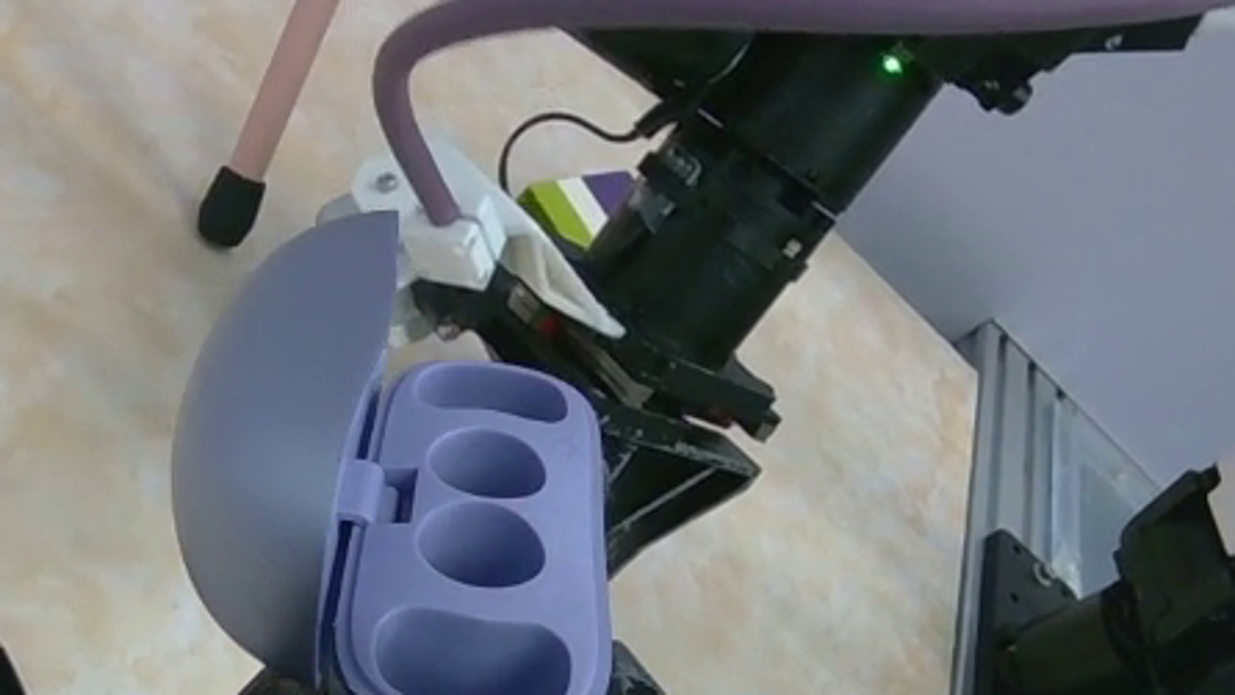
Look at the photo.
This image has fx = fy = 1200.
Cropping away the half of the image without the lid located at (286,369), which half would be kept, left or right?
Left.
Viewed in portrait after a clockwise quarter-turn, does the lid lie toward the bottom or top?
Top.
